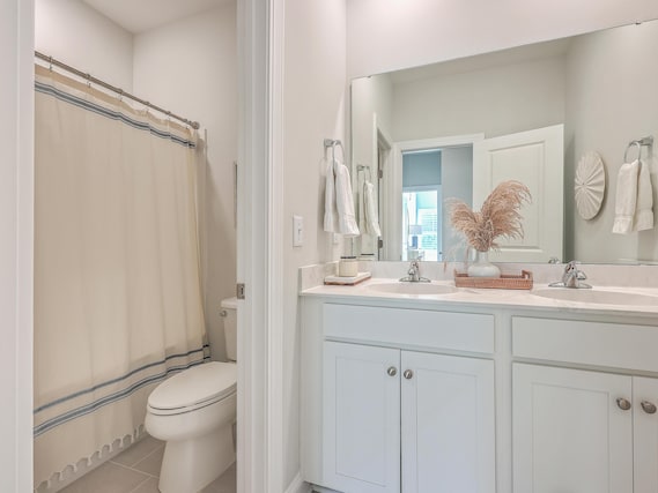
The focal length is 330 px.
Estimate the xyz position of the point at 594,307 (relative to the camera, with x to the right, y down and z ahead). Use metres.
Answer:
(0.80, 0.18, 0.97)

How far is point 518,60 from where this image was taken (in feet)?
5.20

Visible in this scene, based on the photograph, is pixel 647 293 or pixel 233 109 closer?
pixel 647 293

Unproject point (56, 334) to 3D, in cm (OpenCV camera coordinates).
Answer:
(-112, 36, 144)

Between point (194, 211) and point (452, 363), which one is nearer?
point (452, 363)

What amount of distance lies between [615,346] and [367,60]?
174 centimetres

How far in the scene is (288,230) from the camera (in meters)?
1.27

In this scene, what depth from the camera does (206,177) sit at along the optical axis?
2.21 metres

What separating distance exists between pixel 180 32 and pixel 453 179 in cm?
201

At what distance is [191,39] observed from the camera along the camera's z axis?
87.5 inches

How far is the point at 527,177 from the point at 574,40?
0.64m

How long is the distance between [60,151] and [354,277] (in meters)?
1.38

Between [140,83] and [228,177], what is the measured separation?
0.96 meters

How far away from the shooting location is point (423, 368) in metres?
1.17

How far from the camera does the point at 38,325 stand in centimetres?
138

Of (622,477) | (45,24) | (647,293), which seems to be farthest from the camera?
(45,24)

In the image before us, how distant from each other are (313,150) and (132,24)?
1802 millimetres

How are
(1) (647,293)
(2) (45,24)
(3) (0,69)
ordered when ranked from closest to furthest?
(3) (0,69)
(1) (647,293)
(2) (45,24)

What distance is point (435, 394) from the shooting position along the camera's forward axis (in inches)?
45.7

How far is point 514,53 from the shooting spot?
1587 mm

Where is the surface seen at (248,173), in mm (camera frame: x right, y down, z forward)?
(-271, -247, 1148)

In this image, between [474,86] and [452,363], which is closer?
[452,363]

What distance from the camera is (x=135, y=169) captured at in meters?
1.81
